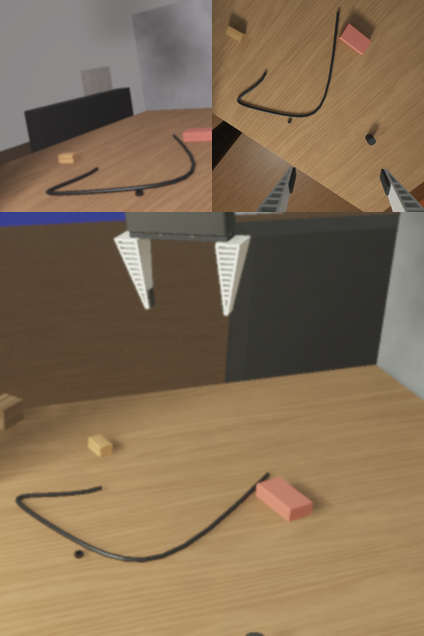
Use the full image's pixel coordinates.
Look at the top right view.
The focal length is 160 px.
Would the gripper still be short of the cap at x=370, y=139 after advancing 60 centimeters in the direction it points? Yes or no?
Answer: No.
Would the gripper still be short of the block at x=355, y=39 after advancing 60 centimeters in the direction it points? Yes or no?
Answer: No.
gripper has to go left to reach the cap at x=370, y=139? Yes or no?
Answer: No.
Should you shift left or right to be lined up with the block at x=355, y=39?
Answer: right
